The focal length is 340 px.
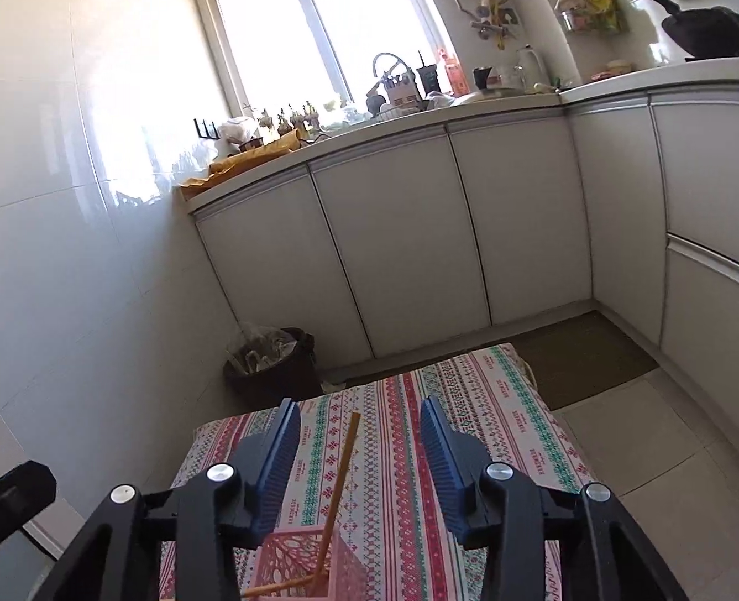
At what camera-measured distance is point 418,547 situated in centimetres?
28.2

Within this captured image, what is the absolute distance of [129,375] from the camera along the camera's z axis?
0.555m

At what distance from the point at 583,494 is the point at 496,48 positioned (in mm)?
1698

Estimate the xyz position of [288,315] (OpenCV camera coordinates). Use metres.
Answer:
(-0.256, 0.047, 1.054)

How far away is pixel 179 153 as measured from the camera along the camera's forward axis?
0.930m

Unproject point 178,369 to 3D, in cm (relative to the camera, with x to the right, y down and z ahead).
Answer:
(-46.0, 15.9, 71.8)

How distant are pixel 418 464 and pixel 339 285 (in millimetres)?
691

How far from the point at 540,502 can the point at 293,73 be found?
176.6cm

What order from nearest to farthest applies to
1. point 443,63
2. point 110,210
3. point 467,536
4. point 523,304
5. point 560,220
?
point 467,536
point 110,210
point 560,220
point 523,304
point 443,63

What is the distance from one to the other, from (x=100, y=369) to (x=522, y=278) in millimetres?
1129

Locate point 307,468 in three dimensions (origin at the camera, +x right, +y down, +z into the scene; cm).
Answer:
(-8.7, 23.4, 43.0)

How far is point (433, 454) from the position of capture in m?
0.093

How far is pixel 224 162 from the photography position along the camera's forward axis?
1.109m

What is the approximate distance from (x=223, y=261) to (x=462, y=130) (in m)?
0.809

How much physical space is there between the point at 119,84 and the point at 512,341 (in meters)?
1.487

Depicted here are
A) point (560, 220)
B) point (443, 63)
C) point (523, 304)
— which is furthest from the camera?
point (443, 63)

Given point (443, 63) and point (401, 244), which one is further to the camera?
point (443, 63)

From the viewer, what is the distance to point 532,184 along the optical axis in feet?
2.906

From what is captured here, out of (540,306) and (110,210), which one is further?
(540,306)

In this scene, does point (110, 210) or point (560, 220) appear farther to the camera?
point (560, 220)

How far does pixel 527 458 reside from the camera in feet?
1.116

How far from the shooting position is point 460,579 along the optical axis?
0.233 meters

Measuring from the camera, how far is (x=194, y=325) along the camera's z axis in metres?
0.836
